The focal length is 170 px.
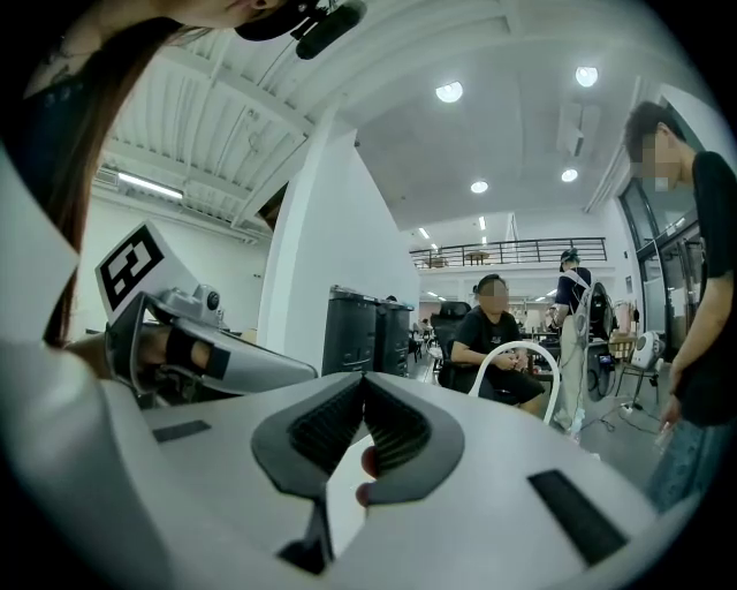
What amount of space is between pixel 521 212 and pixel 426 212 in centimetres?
354.8

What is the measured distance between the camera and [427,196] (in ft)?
18.865

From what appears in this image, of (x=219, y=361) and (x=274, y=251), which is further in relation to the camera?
(x=274, y=251)

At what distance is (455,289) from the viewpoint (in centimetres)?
595.5

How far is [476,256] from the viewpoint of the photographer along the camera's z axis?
569.5 cm

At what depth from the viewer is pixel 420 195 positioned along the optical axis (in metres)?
5.791

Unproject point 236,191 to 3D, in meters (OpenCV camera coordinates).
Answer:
(-2.064, -1.565, 2.173)

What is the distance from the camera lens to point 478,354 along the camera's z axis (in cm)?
89.0

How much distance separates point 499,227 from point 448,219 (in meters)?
1.994

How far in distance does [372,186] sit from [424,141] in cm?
277.9

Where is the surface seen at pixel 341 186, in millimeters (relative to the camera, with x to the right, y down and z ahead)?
(-163, -685, 1040)

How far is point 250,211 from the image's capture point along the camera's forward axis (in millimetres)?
2534

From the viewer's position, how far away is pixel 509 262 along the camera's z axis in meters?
4.835

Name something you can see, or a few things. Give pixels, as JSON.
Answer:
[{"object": "white arched faucet", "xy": [555, 376]}]

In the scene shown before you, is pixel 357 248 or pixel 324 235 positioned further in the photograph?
pixel 357 248

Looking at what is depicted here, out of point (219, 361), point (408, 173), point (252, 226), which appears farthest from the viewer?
point (408, 173)

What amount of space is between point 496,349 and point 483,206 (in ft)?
23.392

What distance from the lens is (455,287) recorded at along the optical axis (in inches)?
234.43
